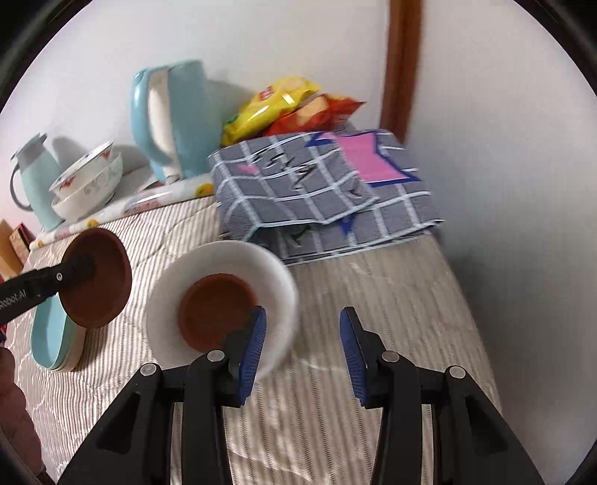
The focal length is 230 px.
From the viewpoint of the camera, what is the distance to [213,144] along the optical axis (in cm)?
32.8

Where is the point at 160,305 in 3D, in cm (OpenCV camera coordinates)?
(-11.7, 4.2, 16.0)

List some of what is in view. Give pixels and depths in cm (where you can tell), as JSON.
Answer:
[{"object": "held bowl", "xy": [97, 278]}, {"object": "white plate", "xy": [276, 276], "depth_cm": 17.7}]

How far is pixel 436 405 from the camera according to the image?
6.0 centimetres

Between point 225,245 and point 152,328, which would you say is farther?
point 225,245

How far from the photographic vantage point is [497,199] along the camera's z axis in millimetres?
242

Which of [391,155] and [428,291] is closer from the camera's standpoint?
[428,291]

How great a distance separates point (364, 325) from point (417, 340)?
57 mm

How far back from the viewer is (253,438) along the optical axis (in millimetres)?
141

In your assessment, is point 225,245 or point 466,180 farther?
point 466,180

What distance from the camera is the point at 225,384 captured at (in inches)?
2.66

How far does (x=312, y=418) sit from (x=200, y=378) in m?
0.14

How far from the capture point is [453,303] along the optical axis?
0.21m

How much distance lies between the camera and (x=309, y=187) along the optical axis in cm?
26.8

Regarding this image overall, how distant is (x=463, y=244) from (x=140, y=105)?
1.785 feet

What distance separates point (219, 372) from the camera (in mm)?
70

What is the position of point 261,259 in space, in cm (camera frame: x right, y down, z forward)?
(-3.3, 0.4, 18.5)

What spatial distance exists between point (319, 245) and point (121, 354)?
26.1 cm
